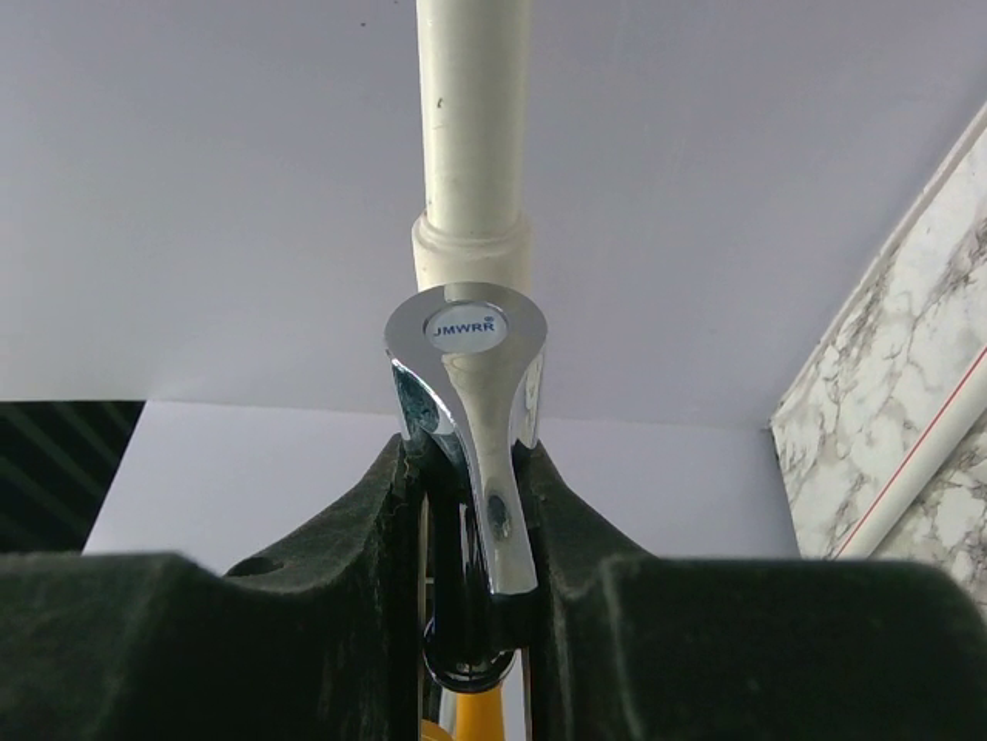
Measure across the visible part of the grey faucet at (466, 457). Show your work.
Physical size ≈ 7.8 cm
Endpoints: (466, 283), (466, 690)
Size in pixels = 690 − 283 = 407 px
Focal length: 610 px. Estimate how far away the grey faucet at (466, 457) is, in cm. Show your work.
Depth = focal length × physical size / size in pixels = 610 × 7.8 / 407 = 11.7 cm
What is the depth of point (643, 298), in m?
0.687
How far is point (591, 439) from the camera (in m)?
0.882
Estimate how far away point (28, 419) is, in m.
2.342
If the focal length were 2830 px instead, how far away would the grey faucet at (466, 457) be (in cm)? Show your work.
Depth = focal length × physical size / size in pixels = 2830 × 7.8 / 407 = 54.2 cm
